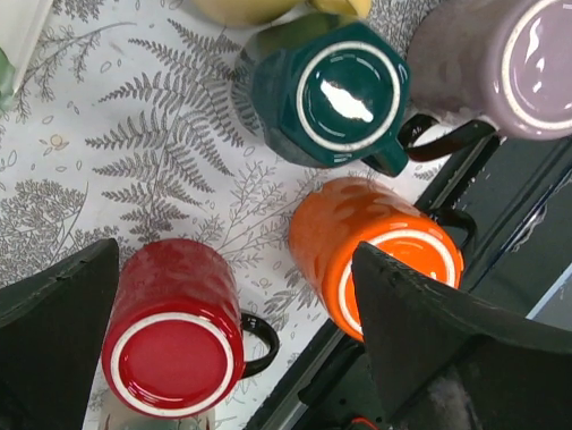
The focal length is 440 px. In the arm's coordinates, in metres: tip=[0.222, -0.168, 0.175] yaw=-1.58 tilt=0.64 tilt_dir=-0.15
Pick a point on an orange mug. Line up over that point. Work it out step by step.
Orange mug: pixel (356, 210)
Where the gripper would land: (211, 167)
Gap right in the image ≈ 0.085 m
Gap up in the image ≈ -0.017 m
Image right, in the arm's axes = (cos(yaw), sin(yaw)) = (cos(-1.58), sin(-1.58)) = (-0.009, -1.000)
Image up, in the arm's axes = (-sin(yaw), cos(yaw)) = (1.000, -0.009)
Move = gap right × image right + gap up × image up = 0.085 × (-0.009, -1.000) + (-0.017) × (1.000, -0.009) = (-0.018, -0.085) m
Goal = tip + move = (0.222, -0.168) + (-0.018, -0.085) = (0.204, -0.253) m
Length of the move = √((-0.018)² + (-0.085)²) = 0.087 m
Lined up already (within 0.02 m)? 0.087 ≥ 0.02, so no
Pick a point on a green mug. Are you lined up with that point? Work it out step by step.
Green mug: pixel (321, 83)
Where the gripper would land: (211, 167)
Gap right in the image ≈ 0.042 m
Gap up in the image ≈ 0.056 m
Image right, in the arm's axes = (cos(yaw), sin(yaw)) = (cos(-1.58), sin(-1.58)) = (-0.009, -1.000)
Image up, in the arm's axes = (-sin(yaw), cos(yaw)) = (1.000, -0.009)
Move = gap right × image right + gap up × image up = 0.042 × (-0.009, -1.000) + 0.056 × (1.000, -0.009) = (0.056, -0.043) m
Goal = tip + move = (0.222, -0.168) + (0.056, -0.043) = (0.278, -0.211) m
Length of the move = √(0.056² + (-0.043)²) = 0.071 m
Lined up (within 0.02 m)? 0.071 ≥ 0.02, so no
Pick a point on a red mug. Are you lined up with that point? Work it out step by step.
Red mug: pixel (172, 357)
Where the gripper would land: (211, 167)
Gap right in the image ≈ -0.025 m
Gap up in the image ≈ -0.094 m
Image right, in the arm's axes = (cos(yaw), sin(yaw)) = (cos(-1.58), sin(-1.58)) = (-0.009, -1.000)
Image up, in the arm's axes = (-sin(yaw), cos(yaw)) = (1.000, -0.009)
Move = gap right × image right + gap up × image up = -0.025 × (-0.009, -1.000) + (-0.094) × (1.000, -0.009) = (-0.094, 0.026) m
Goal = tip + move = (0.222, -0.168) + (-0.094, 0.026) = (0.128, -0.142) m
Length of the move = √((-0.094)² + 0.026²) = 0.098 m
Lined up (within 0.02 m)? 0.098 ≥ 0.02, so no
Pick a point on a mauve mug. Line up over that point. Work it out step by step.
Mauve mug: pixel (502, 59)
Where the gripper would land: (211, 167)
Gap right in the image ≈ 0.143 m
Gap up in the image ≈ 0.070 m
Image right, in the arm's axes = (cos(yaw), sin(yaw)) = (cos(-1.58), sin(-1.58)) = (-0.009, -1.000)
Image up, in the arm's axes = (-sin(yaw), cos(yaw)) = (1.000, -0.009)
Move = gap right × image right + gap up × image up = 0.143 × (-0.009, -1.000) + 0.070 × (1.000, -0.009) = (0.069, -0.144) m
Goal = tip + move = (0.222, -0.168) + (0.069, -0.144) = (0.291, -0.312) m
Length of the move = √(0.069² + (-0.144)²) = 0.160 m
Lined up already (within 0.02 m)? 0.160 ≥ 0.02, so no
